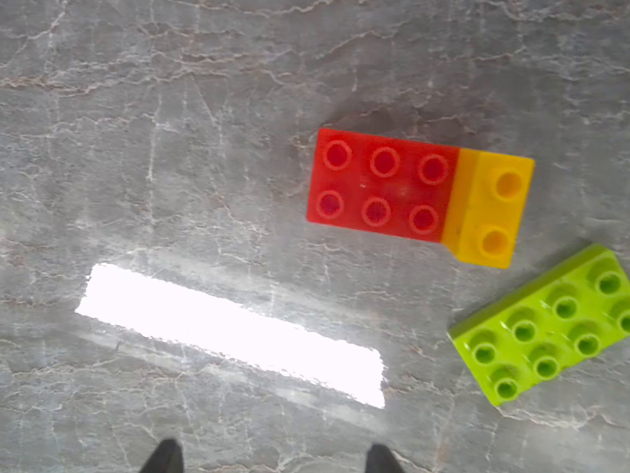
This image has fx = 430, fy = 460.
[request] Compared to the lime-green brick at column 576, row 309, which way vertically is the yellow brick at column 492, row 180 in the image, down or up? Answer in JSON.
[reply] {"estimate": "up"}
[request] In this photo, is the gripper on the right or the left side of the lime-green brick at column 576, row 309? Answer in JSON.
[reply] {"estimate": "left"}
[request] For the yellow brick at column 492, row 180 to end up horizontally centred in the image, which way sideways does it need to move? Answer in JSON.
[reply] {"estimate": "left"}
